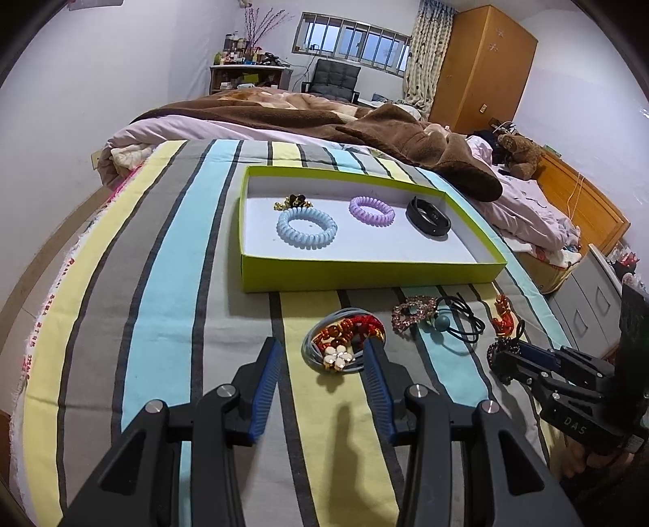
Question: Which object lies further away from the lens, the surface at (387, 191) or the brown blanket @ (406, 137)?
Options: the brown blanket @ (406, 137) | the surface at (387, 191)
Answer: the brown blanket @ (406, 137)

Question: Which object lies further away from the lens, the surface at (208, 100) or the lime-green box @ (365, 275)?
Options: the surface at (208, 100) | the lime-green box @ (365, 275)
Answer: the surface at (208, 100)

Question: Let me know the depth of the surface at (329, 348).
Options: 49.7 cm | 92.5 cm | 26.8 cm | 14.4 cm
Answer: 14.4 cm

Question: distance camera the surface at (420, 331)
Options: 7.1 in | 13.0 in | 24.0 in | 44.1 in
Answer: 7.1 in

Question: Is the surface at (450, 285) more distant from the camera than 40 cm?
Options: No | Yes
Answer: No

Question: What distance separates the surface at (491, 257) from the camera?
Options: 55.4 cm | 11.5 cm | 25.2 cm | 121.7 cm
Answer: 25.2 cm

